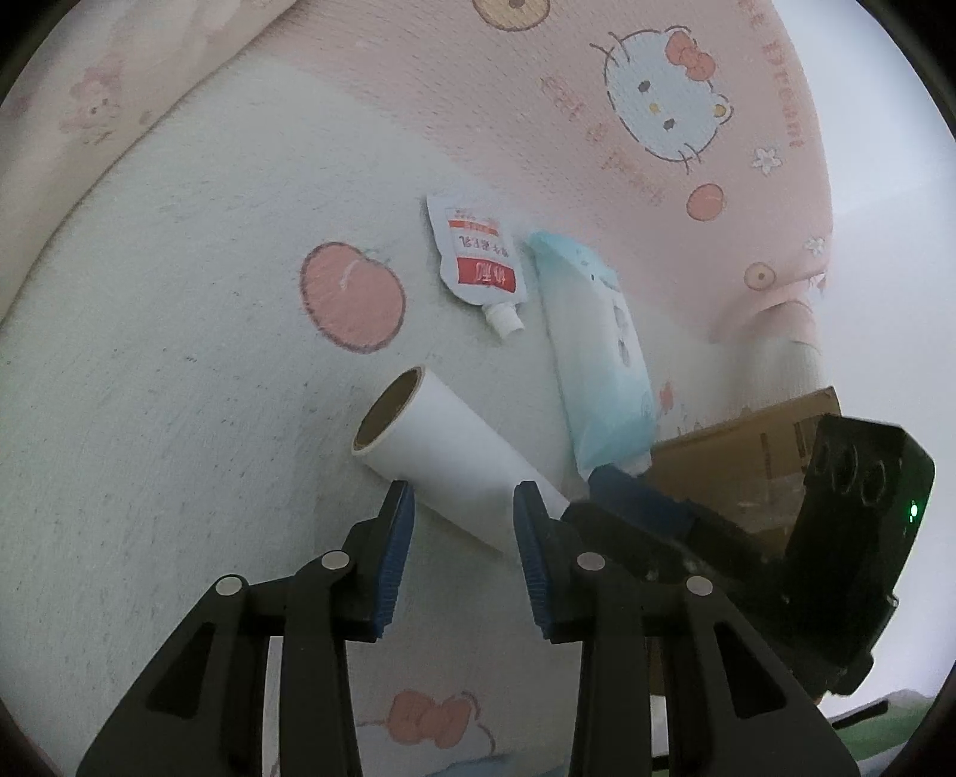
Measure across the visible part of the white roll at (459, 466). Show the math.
Physical size ≈ 3.8 cm
Edges: (425, 503), (493, 430)
Size in the image = √((493 − 425)² + (503 − 430)²) = 100 px
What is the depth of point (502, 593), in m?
0.172
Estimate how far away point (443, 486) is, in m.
0.129
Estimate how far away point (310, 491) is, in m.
0.127
